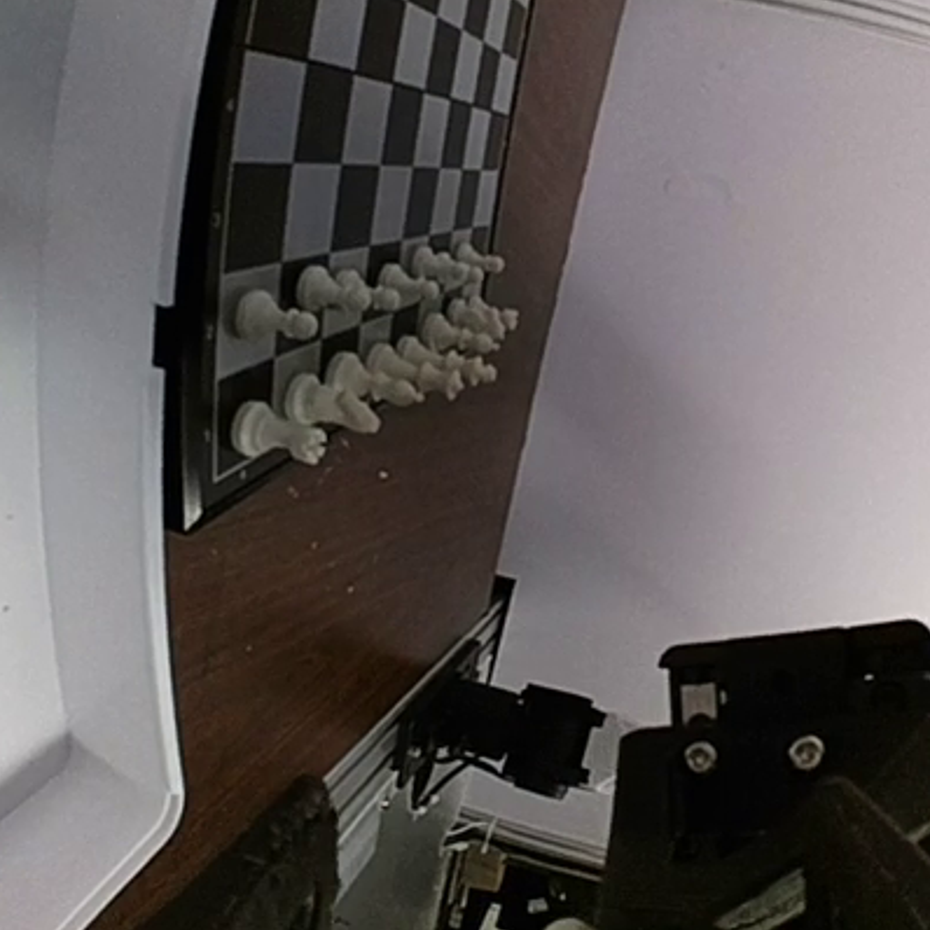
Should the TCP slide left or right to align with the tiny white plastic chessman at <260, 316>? left
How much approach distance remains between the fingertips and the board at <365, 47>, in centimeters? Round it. 21 cm
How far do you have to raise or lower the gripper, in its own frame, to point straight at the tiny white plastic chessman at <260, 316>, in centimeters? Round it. up: 2 cm
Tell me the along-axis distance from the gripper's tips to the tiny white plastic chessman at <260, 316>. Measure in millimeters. 151 mm
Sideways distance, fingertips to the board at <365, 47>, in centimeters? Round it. left: 7 cm
